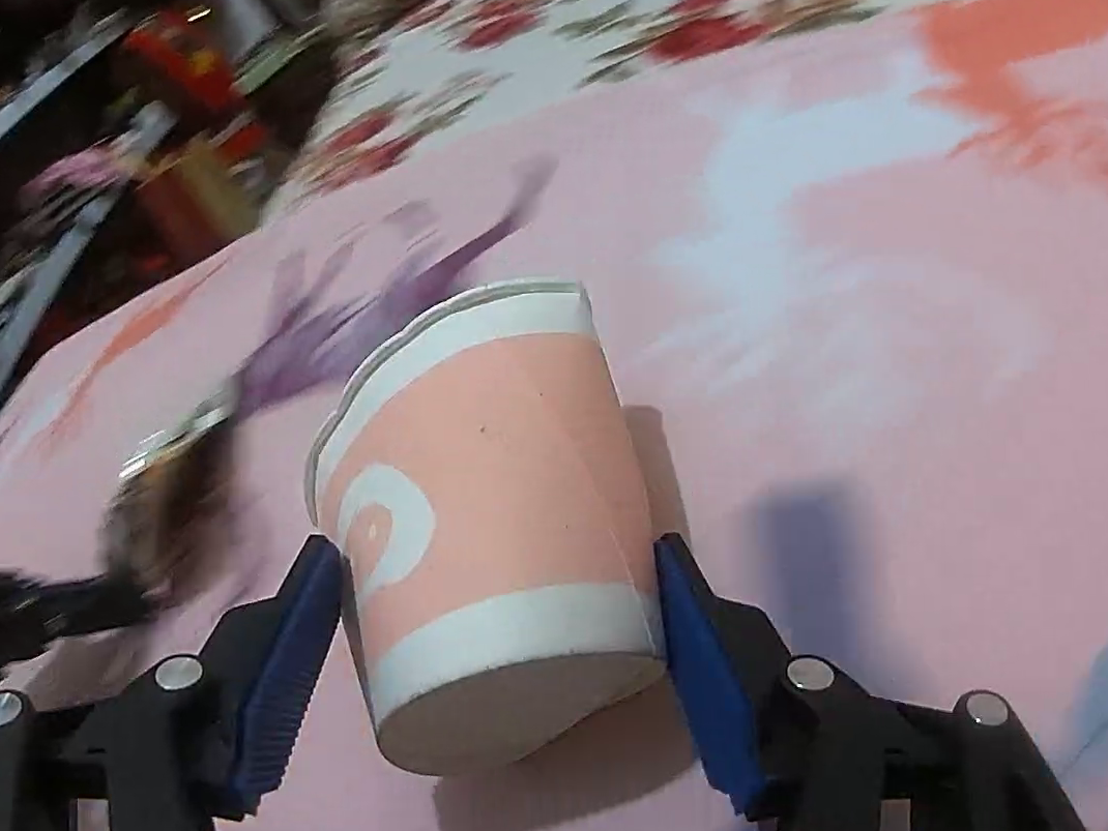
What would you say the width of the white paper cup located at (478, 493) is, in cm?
The span of the white paper cup located at (478, 493) from edge to edge is 6 cm.

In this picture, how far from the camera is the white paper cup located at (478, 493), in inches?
The white paper cup located at (478, 493) lies at roughly 4 in from the camera.

